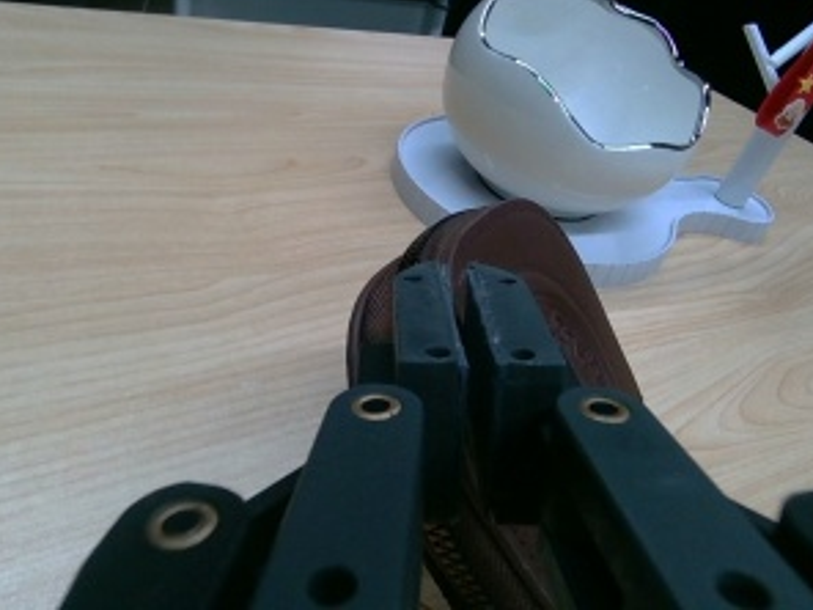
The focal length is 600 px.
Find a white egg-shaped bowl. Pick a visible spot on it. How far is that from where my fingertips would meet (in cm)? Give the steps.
Where the fingertips would meet: at (446, 320), depth ≈ 11.4 cm
White egg-shaped bowl: at (547, 147), depth ≈ 27.0 cm
Forward = object depth - fingertip depth = 27.0 - 11.4 = 15.6 cm
Right of the fingertips ≈ 5.9 cm
Down from the fingertips ≈ -6.8 cm
Total distance = √(forward² + right² + down²) = √(15.6² + 5.9² + (-6.8)²) = 18.0 cm
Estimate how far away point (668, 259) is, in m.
0.342
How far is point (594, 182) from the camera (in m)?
0.281
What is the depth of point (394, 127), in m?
0.401
